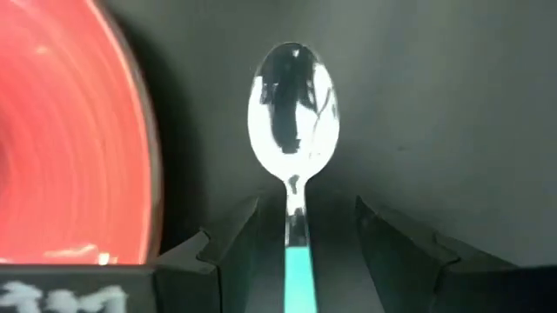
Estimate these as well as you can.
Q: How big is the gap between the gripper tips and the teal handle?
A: 3.5 centimetres
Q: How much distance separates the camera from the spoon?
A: 11.2 centimetres
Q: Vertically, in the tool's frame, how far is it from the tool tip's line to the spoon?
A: 3.3 centimetres up
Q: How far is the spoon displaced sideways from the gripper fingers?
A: 0.5 centimetres left
